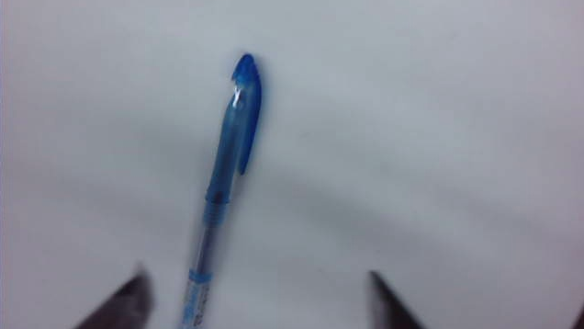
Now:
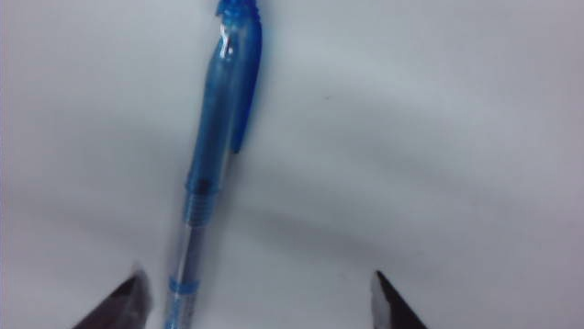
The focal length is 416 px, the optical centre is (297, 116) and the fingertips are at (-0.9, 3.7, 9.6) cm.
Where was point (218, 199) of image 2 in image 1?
[229, 207]
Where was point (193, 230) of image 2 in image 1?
[209, 230]
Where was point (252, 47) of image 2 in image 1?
[255, 99]
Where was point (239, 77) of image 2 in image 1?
[246, 119]
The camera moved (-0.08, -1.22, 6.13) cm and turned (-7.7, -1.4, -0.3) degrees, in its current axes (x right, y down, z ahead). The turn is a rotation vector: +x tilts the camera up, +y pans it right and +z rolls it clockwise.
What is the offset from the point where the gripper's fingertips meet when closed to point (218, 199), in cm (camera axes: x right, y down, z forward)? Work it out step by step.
Same point in image 1: (229, 207)
Lens distortion: small
With the camera's turn undone = (229, 207) rotated by (7.7, 1.4, 0.3) degrees = (240, 149)
Shift in y = 149 − 199 = -50 px
Pixels from centre = 149 − 116 = 33 px
Depth = (focal length × move down − pixels from centre × move ahead) / shift = (416 × (-1.22) − 33 × 6.13) / (-50) = (-507.52 − 202.29) / (-50) = -709.81 / (-50) = 14.2 cm
Right of the camera = (x − centre x) × depth / focal length = (218 − 297) × 14.2 / 416 = -2.7 cm
Down from the camera = (y − centre y) × depth / focal length = (199 − 116) × 14.2 / 416 = 2.8 cm
Offset = (right, down, depth) − fingertips = (-2.7, 2.8, 14.2) − (-0.9, 3.7, 9.6) = (-1.8, -0.9, 4.6) cm
Would closing now pinch that exact spot? no
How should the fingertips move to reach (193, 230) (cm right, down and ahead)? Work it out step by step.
Same point in image 1: (209, 230)
Lens distortion: small
With the camera's turn undone = (209, 230) rotated by (7.7, 1.4, 0.3) degrees = (221, 171)
Shift in y = 171 − 230 = -59 px
Pixels from centre = 171 − 116 = 55 px
Depth = (focal length × move down − pixels from centre × move ahead) / shift = (416 × (-1.22) − 55 × 6.13) / (-59) = (-507.52 − 337.15) / (-59) = -844.67 / (-59) = 14.3 cm
Right of the camera = (x − centre x) × depth / focal length = (193 − 297) × 14.3 / 416 = -3.6 cm
Down from the camera = (y − centre y) × depth / focal length = (230 − 116) × 14.3 / 416 = 3.9 cm
Offset = (right, down, depth) − fingertips = (-3.6, 3.9, 14.3) − (-0.9, 3.7, 9.6) = (-2.7, 0.2, 4.7) cm
Would closing now pinch that exact spot? no
